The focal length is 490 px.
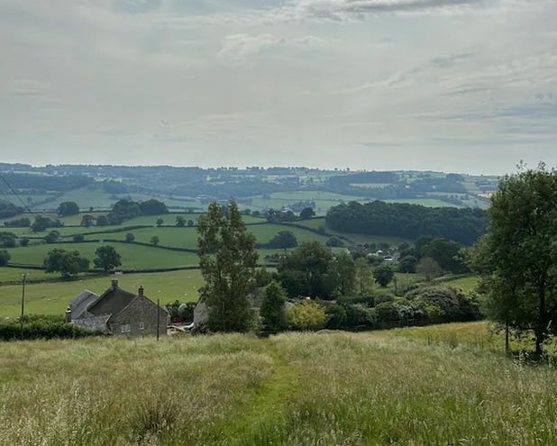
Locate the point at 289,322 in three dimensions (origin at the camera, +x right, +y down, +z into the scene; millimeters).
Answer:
(1293, 11304, 55796)

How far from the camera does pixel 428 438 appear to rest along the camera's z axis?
604cm

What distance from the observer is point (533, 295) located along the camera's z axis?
2461cm

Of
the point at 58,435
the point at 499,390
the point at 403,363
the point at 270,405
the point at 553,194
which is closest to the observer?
the point at 58,435

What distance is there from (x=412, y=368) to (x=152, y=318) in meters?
51.2

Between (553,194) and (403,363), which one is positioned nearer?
(403,363)

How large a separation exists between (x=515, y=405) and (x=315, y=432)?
2.74 m

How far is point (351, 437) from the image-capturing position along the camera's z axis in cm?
621

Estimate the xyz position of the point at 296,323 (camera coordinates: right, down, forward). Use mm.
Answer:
(2113, 11401, 55750)

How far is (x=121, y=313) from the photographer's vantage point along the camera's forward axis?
56.7m

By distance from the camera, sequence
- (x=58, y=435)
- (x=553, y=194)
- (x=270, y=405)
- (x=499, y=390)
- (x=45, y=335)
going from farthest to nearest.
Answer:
1. (x=45, y=335)
2. (x=553, y=194)
3. (x=270, y=405)
4. (x=499, y=390)
5. (x=58, y=435)

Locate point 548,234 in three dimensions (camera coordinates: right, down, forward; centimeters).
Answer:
(1254, 55, 2242)

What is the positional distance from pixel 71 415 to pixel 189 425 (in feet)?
5.64

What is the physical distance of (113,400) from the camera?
29.2 ft

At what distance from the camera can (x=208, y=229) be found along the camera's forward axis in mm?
38981

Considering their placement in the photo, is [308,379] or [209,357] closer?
[308,379]

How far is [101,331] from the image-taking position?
138 feet

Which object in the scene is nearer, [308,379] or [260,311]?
[308,379]

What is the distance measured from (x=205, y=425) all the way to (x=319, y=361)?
852 centimetres

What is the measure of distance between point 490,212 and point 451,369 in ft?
52.1

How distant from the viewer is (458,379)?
9.13 meters

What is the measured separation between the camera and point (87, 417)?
722cm

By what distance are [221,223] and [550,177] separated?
23914mm
